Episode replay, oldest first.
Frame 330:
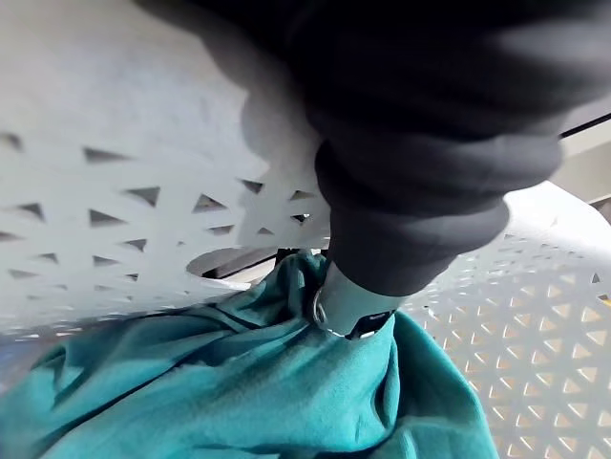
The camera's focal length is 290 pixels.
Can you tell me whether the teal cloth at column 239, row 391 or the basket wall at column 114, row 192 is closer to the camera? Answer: the basket wall
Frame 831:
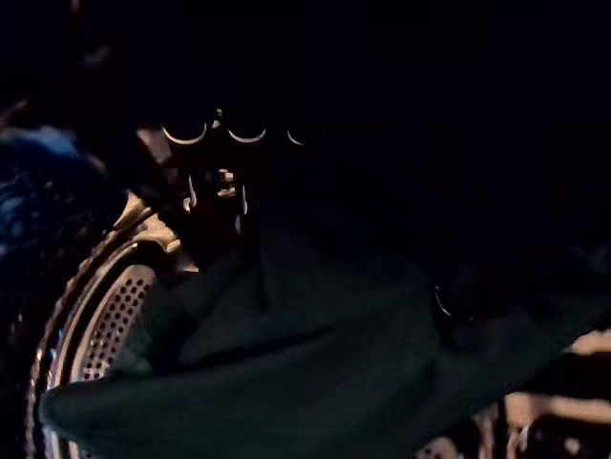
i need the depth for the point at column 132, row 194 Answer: 5 inches
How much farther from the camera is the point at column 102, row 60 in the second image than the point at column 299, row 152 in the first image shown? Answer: 1 inch
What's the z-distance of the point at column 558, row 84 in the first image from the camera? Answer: 2 inches
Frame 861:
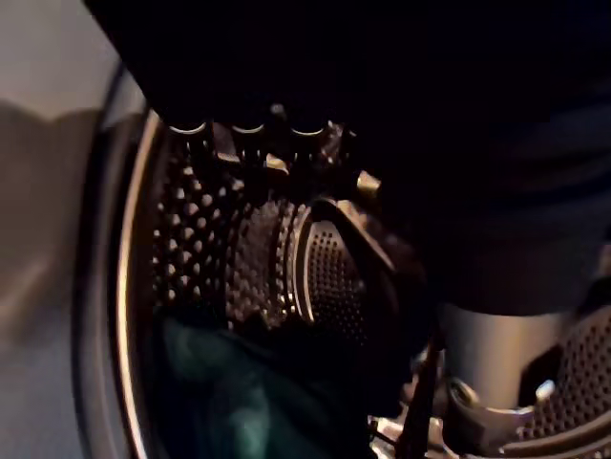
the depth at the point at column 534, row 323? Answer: 3 inches
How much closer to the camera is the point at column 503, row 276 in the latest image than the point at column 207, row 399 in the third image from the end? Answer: 1 inch
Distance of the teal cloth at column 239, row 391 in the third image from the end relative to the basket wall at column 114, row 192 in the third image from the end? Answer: 3 inches
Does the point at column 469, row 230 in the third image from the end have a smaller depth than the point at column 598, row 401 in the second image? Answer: yes
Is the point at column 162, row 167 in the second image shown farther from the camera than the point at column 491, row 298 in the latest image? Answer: yes
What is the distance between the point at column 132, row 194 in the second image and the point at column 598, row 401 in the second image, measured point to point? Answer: 8 inches
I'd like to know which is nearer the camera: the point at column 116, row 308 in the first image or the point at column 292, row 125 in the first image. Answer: the point at column 292, row 125 in the first image
